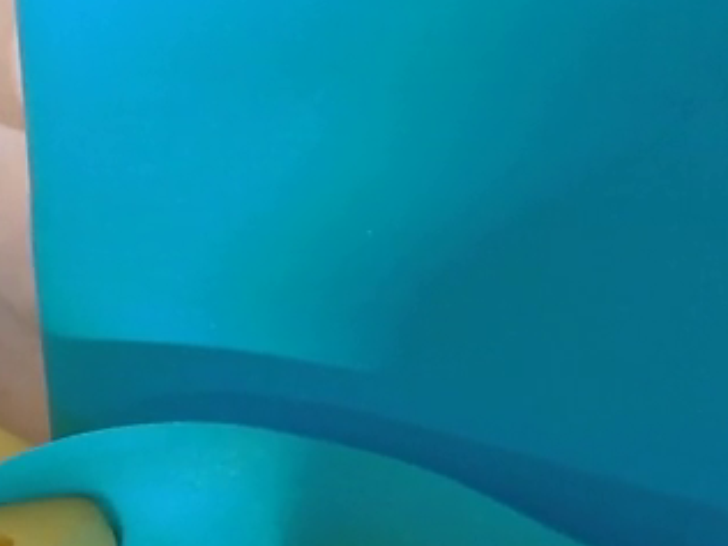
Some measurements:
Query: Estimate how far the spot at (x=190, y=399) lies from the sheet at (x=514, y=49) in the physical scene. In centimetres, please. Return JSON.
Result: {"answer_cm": 5.2}
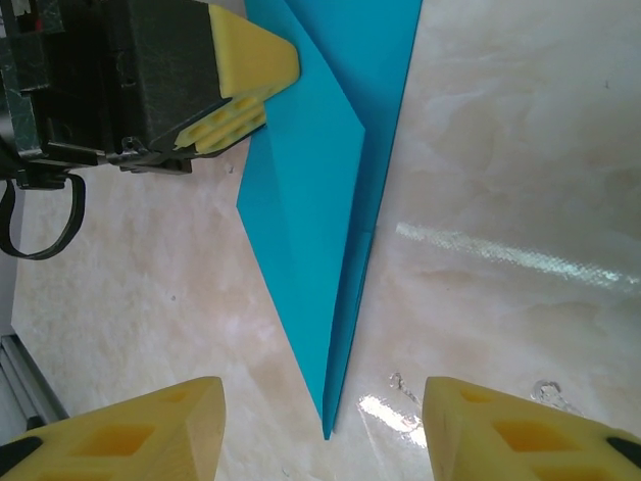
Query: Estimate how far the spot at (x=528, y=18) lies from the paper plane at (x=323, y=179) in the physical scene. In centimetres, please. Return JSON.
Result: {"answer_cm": 9.1}
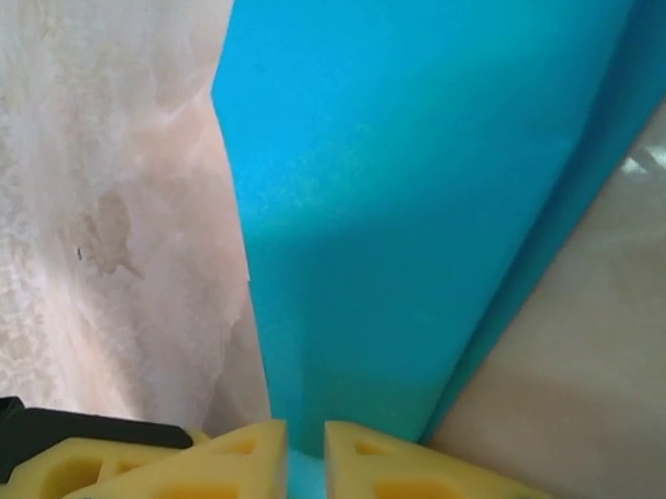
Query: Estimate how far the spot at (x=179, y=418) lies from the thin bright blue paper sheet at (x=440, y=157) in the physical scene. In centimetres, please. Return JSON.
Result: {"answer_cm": 11.9}
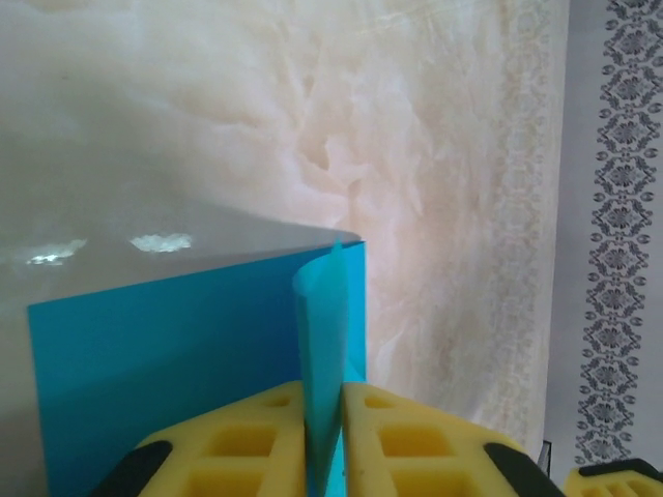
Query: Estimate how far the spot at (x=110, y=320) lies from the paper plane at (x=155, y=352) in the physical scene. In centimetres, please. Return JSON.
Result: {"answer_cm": 1.1}
